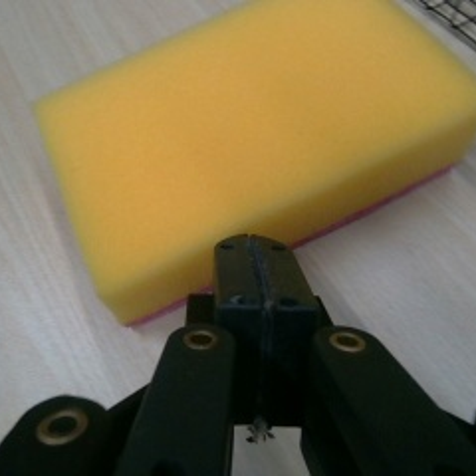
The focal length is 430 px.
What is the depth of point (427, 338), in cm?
11.4
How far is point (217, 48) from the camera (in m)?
0.130
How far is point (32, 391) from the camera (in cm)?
12.4
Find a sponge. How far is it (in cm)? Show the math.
Pixel: (274, 119)
Endpoints: (70, 219), (434, 40)
Apparent size = √((434 - 70)² + (219 - 40)²) = 406 px
Physical size ≈ 11.1 cm
Depth = focal length × physical size / apparent size = 430 × 11.1 / 406 = 11.8 cm
